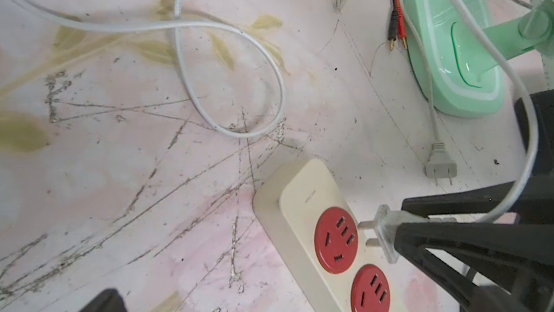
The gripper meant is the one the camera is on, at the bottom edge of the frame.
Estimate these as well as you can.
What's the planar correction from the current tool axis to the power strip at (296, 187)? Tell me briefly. Shift 0.3 cm left and 5.4 cm down.
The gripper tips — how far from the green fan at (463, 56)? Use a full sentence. From the end effector fingertips to the green fan at (463, 56) it is 38.6 cm.
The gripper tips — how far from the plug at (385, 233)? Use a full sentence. From the end effector fingertips to the plug at (385, 233) it is 12.3 cm.
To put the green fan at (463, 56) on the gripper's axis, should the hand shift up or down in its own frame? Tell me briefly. It's down in the gripper's frame.
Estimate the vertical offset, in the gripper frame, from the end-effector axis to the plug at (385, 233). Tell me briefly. Shift 6.8 cm down.
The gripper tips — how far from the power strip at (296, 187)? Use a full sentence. From the end effector fingertips to the power strip at (296, 187) it is 12.3 cm.
